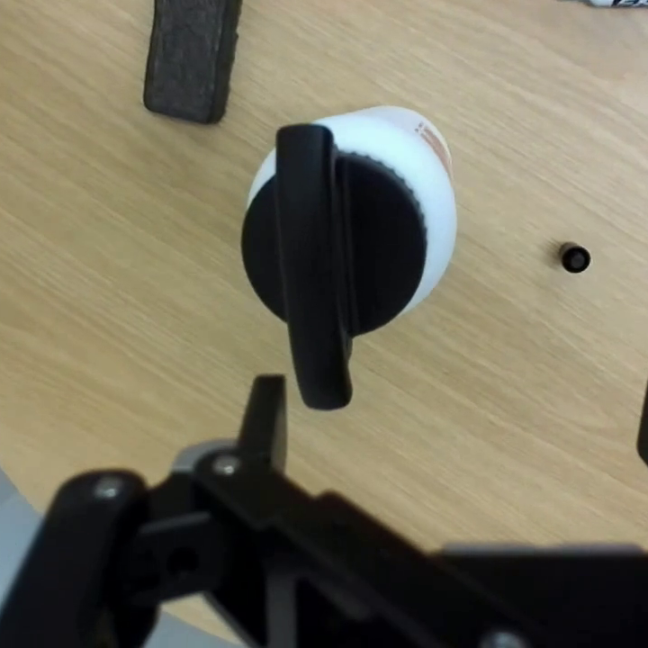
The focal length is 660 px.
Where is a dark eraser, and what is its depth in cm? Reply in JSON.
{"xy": [182, 79], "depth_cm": 43.9}
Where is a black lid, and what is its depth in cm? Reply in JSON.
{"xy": [334, 257], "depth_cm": 20.1}
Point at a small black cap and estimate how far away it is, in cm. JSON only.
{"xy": [573, 255], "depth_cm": 43.4}
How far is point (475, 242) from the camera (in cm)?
46.7
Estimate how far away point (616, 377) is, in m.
0.484
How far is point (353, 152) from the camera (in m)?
0.234
